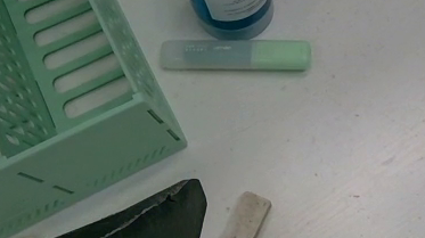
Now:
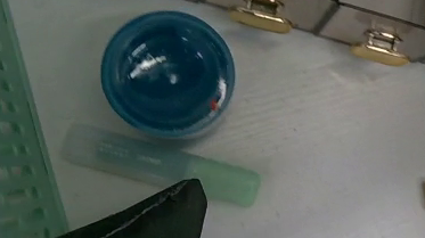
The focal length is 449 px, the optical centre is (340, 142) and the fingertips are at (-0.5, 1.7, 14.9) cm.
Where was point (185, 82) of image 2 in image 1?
out of view
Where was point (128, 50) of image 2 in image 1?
out of view
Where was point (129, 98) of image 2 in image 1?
out of view
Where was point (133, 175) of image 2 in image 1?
[213, 67]
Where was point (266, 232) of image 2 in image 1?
[327, 92]
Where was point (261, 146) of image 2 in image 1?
[305, 30]
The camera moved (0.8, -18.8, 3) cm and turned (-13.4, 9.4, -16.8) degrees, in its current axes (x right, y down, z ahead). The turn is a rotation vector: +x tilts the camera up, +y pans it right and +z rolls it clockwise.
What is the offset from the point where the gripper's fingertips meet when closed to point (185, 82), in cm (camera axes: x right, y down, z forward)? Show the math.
Match in image 1: out of view, so can't triangulate
Estimated depth ~ 22.1 cm
Right of the camera = (x - centre x) * depth / focal length = (185 - 340) * 22.1 / 449 = -7.6 cm
Down from the camera = (y - centre y) * depth / focal length = (82 - 142) * 22.1 / 449 = -3.0 cm
Offset = (right, down, depth) - fingertips = (-7.6, -3.0, 22.1) - (-0.5, 1.7, 14.9) = (-7.1, -4.7, 7.2) cm
Between the fingers? no
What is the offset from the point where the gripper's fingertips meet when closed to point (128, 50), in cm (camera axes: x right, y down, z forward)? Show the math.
Match in image 1: out of view, so can't triangulate
Estimated depth ~ 21.6 cm
Right of the camera = (x - centre x) * depth / focal length = (128 - 340) * 21.6 / 449 = -10.2 cm
Down from the camera = (y - centre y) * depth / focal length = (50 - 142) * 21.6 / 449 = -4.4 cm
Offset = (right, down, depth) - fingertips = (-10.2, -4.4, 21.6) - (-0.5, 1.7, 14.9) = (-9.7, -6.1, 6.7) cm
Between the fingers? no
